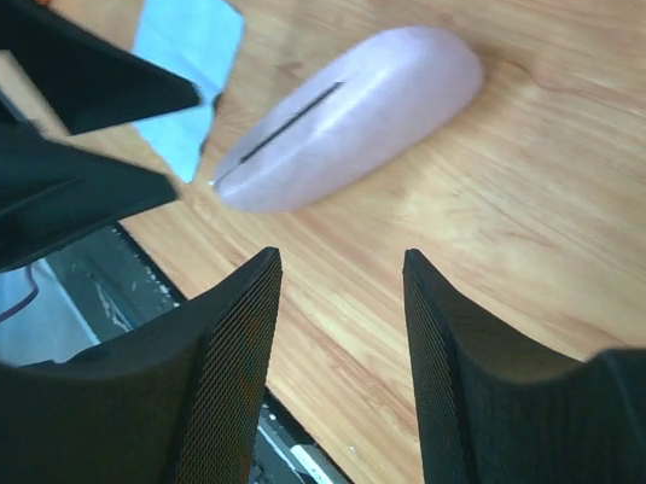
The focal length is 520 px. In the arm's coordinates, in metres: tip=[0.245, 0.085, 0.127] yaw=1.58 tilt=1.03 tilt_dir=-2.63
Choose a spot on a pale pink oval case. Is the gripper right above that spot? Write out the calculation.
Pale pink oval case: pixel (385, 94)
Going straight down, the gripper lands at: (504, 231)
Gap right in the picture ≈ -0.026 m
Gap up in the picture ≈ 0.057 m
Picture right, in the arm's axes = (cos(yaw), sin(yaw)) = (cos(1.58), sin(1.58)) = (-0.009, 1.000)
Picture up, in the arm's axes = (-sin(yaw), cos(yaw)) = (-1.000, -0.009)
Move = gap right × picture right + gap up × picture up = -0.026 × (-0.009, 1.000) + 0.057 × (-1.000, -0.009) = (-0.057, -0.027) m
Goal = tip + move = (0.245, 0.085) + (-0.057, -0.027) = (0.188, 0.058) m
Length of the move = √((-0.057)² + (-0.027)²) = 0.063 m
Lined up (within 0.02 m)? 0.063 ≥ 0.02, so no
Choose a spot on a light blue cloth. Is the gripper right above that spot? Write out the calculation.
Light blue cloth: pixel (190, 34)
Going straight down, the gripper lands at: (504, 231)
Gap right in the picture ≈ -0.251 m
Gap up in the picture ≈ 0.134 m
Picture right, in the arm's axes = (cos(yaw), sin(yaw)) = (cos(1.58), sin(1.58)) = (-0.009, 1.000)
Picture up, in the arm's axes = (-sin(yaw), cos(yaw)) = (-1.000, -0.009)
Move = gap right × picture right + gap up × picture up = -0.251 × (-0.009, 1.000) + 0.134 × (-1.000, -0.009) = (-0.132, -0.252) m
Goal = tip + move = (0.245, 0.085) + (-0.132, -0.252) = (0.113, -0.167) m
Length of the move = √((-0.132)² + (-0.252)²) = 0.284 m
Lined up (within 0.02 m)? 0.284 ≥ 0.02, so no
